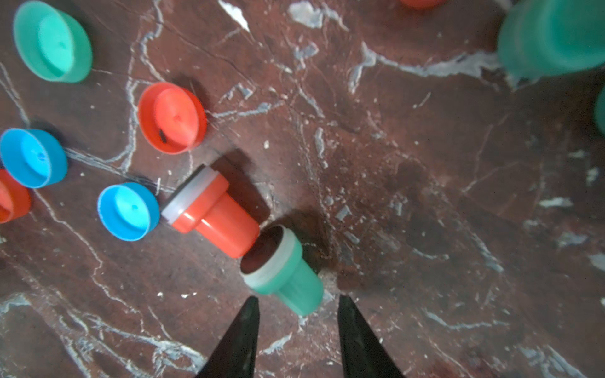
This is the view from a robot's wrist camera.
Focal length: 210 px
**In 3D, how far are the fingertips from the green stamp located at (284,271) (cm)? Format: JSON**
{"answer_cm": 2.5}

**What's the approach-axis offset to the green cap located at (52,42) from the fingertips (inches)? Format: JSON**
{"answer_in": 1.7}

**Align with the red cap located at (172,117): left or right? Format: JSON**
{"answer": "left"}

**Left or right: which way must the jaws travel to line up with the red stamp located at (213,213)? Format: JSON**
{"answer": "left"}

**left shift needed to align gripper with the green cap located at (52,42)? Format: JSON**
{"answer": true}

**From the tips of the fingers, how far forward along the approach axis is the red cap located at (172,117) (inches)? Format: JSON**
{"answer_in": 1.2}

